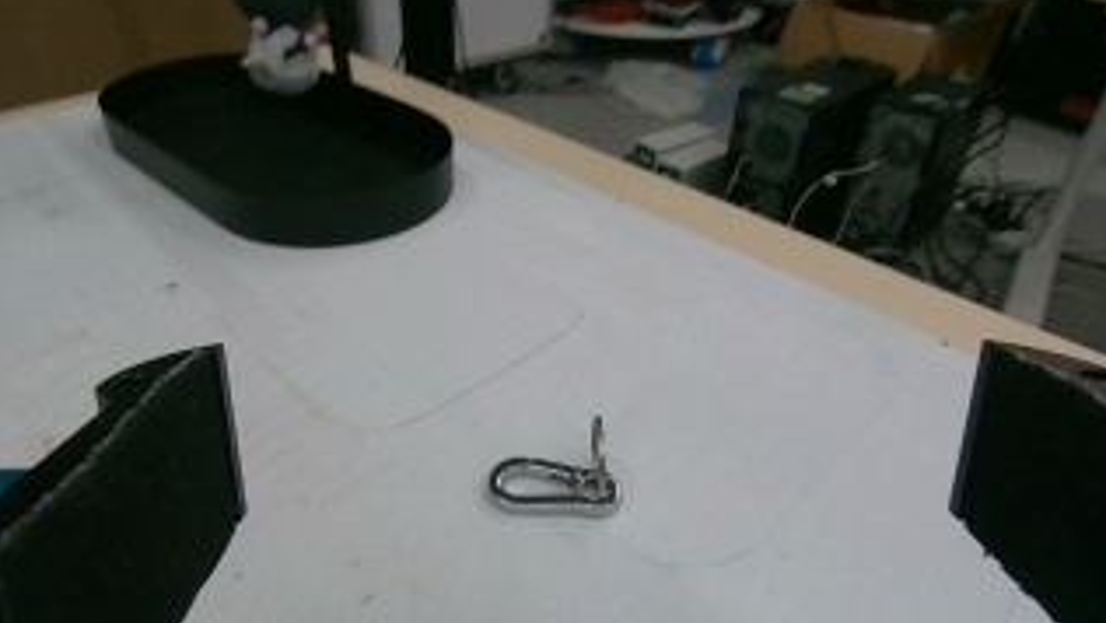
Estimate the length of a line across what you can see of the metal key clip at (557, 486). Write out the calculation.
True size ≈ 4.0 cm
Edge pixels: (506, 510), (605, 465)
Size in pixels = √((605 - 506)² + (510 - 465)²) = 109 px
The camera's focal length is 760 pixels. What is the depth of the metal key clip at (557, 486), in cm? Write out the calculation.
Depth = focal length × true size / size in pixels = 760 × 4.0 / 109 = 27.9 cm
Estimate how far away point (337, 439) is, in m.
0.301
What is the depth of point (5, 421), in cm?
30.5
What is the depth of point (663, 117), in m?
2.403
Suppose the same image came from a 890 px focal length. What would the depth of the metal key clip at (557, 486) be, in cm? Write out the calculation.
Depth = focal length × true size / size in pixels = 890 × 4.0 / 109 = 32.7 cm
